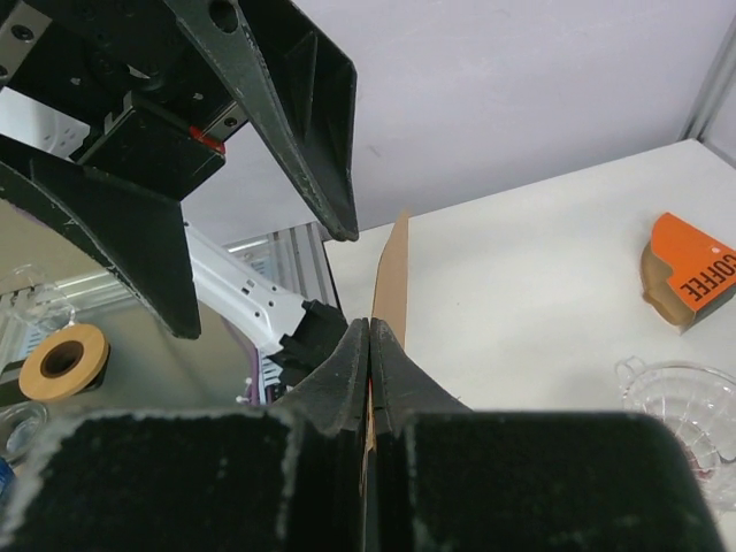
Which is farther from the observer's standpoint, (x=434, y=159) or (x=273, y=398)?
(x=434, y=159)

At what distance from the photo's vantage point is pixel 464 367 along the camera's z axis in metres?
0.590

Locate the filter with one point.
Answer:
(390, 270)

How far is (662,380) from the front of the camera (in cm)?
34.8

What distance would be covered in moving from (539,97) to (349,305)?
45.2cm

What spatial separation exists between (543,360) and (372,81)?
45.0 cm

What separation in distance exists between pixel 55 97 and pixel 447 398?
0.640 feet

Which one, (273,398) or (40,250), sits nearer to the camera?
(273,398)

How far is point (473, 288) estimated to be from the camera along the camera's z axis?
0.668 m

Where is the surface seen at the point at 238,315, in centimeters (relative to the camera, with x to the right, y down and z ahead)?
(-13.8, 3.8, 46.0)

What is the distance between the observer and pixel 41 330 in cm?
71.9

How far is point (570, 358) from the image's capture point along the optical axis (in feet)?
1.893

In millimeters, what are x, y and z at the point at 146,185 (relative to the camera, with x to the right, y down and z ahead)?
(-109, -45, 215)

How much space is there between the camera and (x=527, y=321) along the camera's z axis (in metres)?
0.620

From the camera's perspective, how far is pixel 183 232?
223 mm

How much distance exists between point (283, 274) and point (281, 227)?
105 millimetres

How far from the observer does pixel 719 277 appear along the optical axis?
55.9cm
